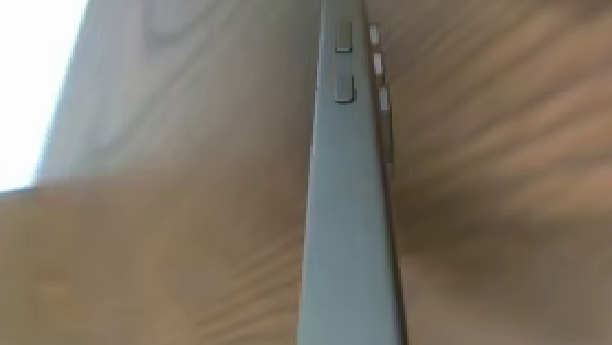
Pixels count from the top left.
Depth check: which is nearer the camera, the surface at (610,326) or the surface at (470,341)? the surface at (610,326)
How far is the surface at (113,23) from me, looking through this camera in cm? 58.4 cm
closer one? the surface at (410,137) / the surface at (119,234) the surface at (410,137)
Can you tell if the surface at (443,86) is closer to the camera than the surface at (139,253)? yep
